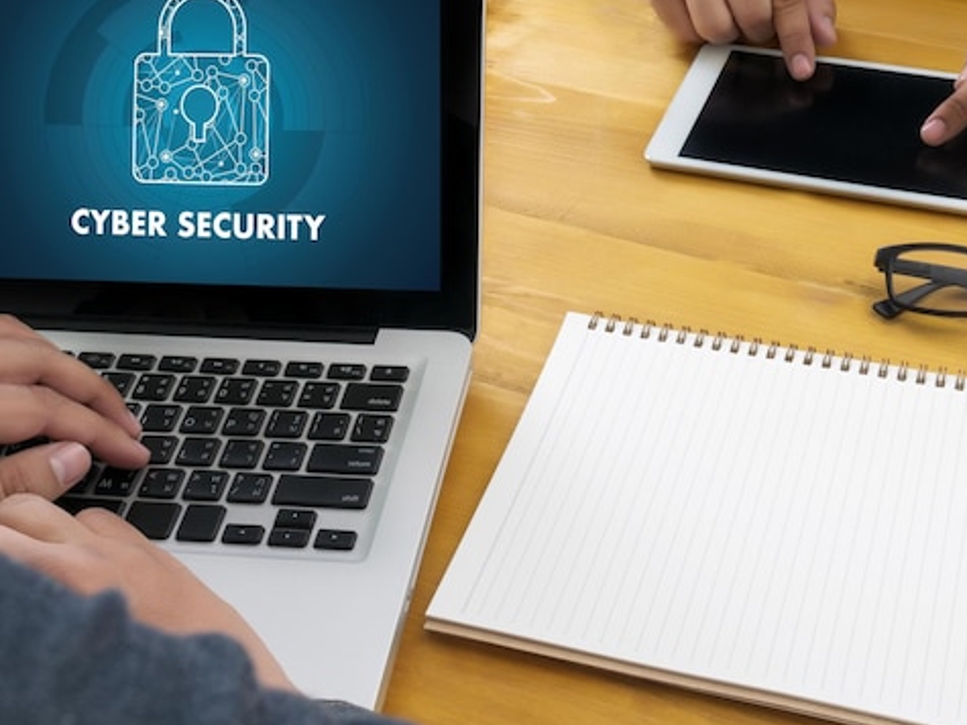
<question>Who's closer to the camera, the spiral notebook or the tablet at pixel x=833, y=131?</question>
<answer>the spiral notebook</answer>
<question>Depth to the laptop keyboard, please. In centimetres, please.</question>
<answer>86.7 centimetres</answer>
